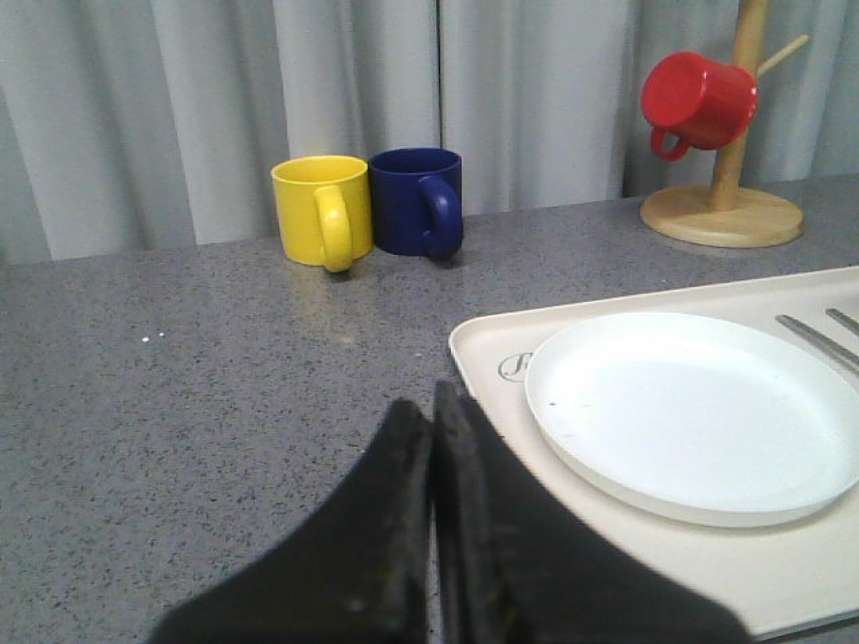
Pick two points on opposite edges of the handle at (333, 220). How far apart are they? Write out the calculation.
Actual span ≈ 7.5 cm
Opposite edges: (329, 185), (339, 272)
Apparent span = √((339 − 329)² + (272 − 185)²) = 88 px
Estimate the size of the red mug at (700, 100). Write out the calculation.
Actual span ≈ 8.8 cm
Opposite edges: (688, 51), (712, 149)
Apparent span = √((712 − 688)² + (149 − 51)²) = 101 px
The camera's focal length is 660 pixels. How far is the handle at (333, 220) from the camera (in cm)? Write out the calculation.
Distance from the camera = focal length × actual span ÷ apparent span = 660 × 7.5 ÷ 88 = 56.2 cm
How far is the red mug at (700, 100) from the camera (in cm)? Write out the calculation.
Distance from the camera = focal length × actual span ÷ apparent span = 660 × 8.8 ÷ 101 = 57.5 cm
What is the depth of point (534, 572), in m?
0.066
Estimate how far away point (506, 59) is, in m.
0.654
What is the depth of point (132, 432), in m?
0.405
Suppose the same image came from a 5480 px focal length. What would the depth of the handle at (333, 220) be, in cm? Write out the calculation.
Distance from the camera = focal length × actual span ÷ apparent span = 5480 × 7.5 ÷ 88 = 467.0 cm
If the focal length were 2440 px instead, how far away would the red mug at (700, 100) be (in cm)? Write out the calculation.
Distance from the camera = focal length × actual span ÷ apparent span = 2440 × 8.8 ÷ 101 = 212.6 cm
